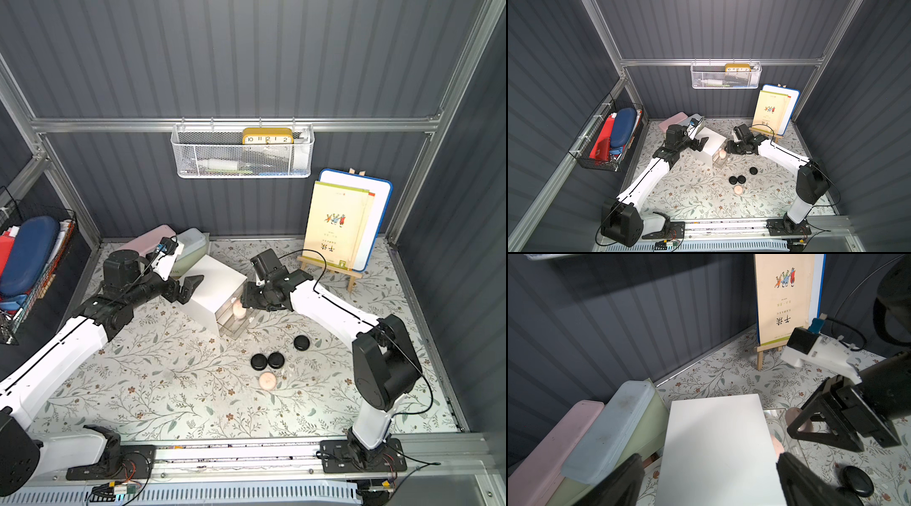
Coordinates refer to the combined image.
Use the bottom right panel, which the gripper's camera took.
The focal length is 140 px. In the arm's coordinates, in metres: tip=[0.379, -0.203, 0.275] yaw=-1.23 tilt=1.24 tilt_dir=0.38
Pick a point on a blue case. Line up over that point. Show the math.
Blue case: pixel (612, 428)
Spot straight below the gripper: (721, 490)
Gap right in the picture ≈ -0.205 m
Gap up in the picture ≈ 0.097 m
Picture right, in the arm's axes = (cos(yaw), sin(yaw)) = (cos(-1.23), sin(-1.23)) = (0.334, -0.942)
Picture up, in the arm's axes = (-sin(yaw), cos(yaw)) = (0.942, 0.334)
Move = gap right × picture right + gap up × picture up = -0.205 × (0.334, -0.942) + 0.097 × (0.942, 0.334) = (0.023, 0.226) m
Target = tip + move = (0.379, -0.203) + (0.023, 0.226) = (0.402, 0.023) m
Length of the move = √(0.023² + 0.226²) = 0.227 m
Lined up to begin with (within 0.02 m)? 0.227 ≥ 0.02, so no
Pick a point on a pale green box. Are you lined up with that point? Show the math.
Pale green box: pixel (648, 428)
Spot straight below the gripper: (721, 490)
Gap right in the picture ≈ -0.150 m
Gap up in the picture ≈ 0.107 m
Picture right, in the arm's axes = (cos(yaw), sin(yaw)) = (cos(-1.23), sin(-1.23)) = (0.334, -0.942)
Picture up, in the arm's axes = (-sin(yaw), cos(yaw)) = (0.942, 0.334)
Move = gap right × picture right + gap up × picture up = -0.150 × (0.334, -0.942) + 0.107 × (0.942, 0.334) = (0.051, 0.177) m
Target = tip + move = (0.379, -0.203) + (0.051, 0.177) = (0.430, -0.026) m
Length of the move = √(0.051² + 0.177²) = 0.184 m
Lined up (within 0.02 m)? 0.184 ≥ 0.02, so no
